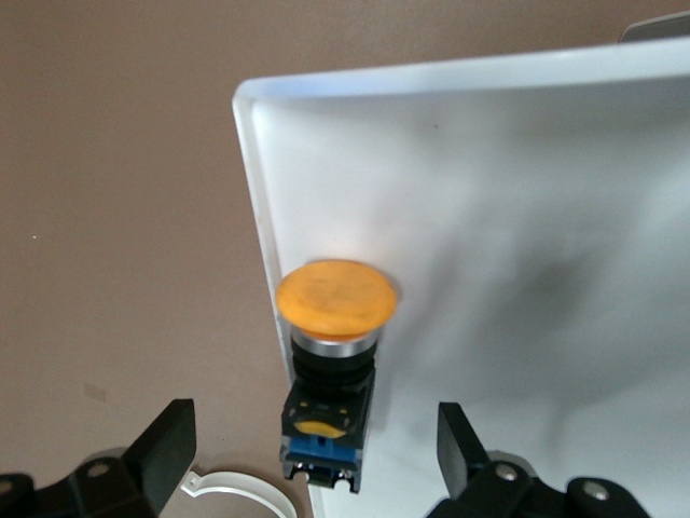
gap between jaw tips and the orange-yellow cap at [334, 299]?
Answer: about 55 millimetres
